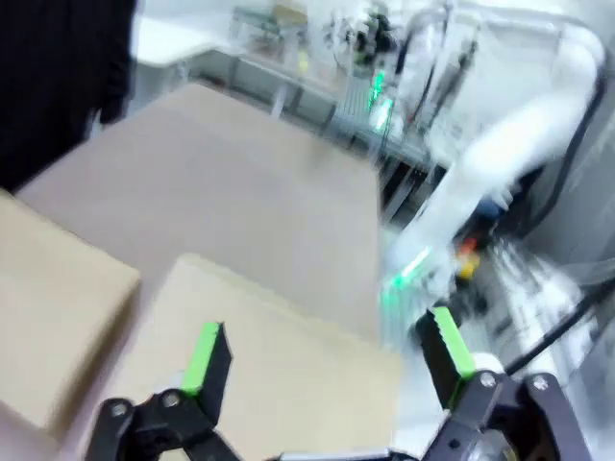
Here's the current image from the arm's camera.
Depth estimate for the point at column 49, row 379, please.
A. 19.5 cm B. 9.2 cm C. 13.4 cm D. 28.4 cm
A.
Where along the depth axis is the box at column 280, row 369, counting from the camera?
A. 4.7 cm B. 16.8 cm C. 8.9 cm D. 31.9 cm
D.
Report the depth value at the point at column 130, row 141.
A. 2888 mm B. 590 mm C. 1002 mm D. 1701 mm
B.
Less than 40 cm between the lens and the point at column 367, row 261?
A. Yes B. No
B.
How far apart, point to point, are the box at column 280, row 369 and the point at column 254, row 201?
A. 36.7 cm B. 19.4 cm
A.
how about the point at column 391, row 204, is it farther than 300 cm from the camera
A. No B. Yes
A.
